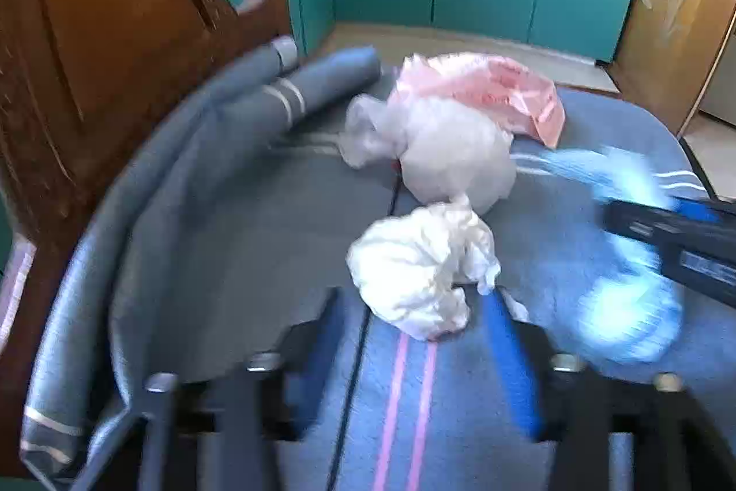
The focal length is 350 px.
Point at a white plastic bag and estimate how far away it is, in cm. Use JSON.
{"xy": [406, 263], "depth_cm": 15.2}
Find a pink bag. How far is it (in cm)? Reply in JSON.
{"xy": [522, 102], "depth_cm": 25.0}
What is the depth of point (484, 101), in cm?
25.7
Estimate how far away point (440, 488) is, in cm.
11.5
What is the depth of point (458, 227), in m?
0.165
